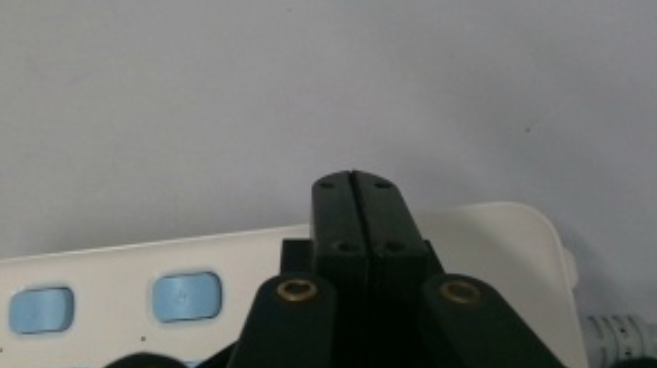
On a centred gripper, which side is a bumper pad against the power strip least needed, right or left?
Right.
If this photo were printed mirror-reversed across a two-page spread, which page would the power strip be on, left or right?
Right.
